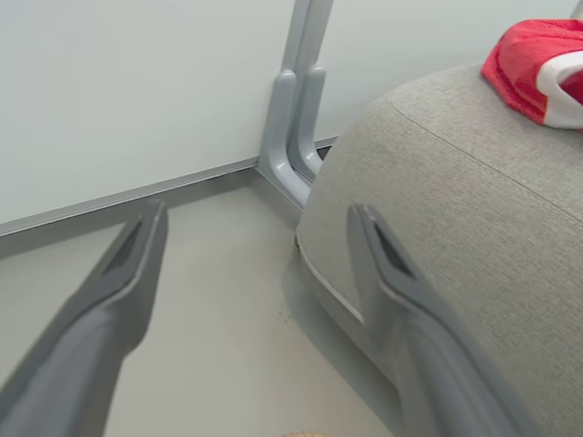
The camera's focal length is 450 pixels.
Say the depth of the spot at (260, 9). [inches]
It's roughly 24.0in from the lens.
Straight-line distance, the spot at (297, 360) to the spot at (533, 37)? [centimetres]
Around 41.5cm, point to point.
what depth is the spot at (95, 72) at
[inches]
20.4in, roughly.
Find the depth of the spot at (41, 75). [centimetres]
The camera is 47.8cm from the spot at (41, 75).
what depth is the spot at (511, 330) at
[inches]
About 14.9in from the camera.
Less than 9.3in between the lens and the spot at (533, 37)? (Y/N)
N.
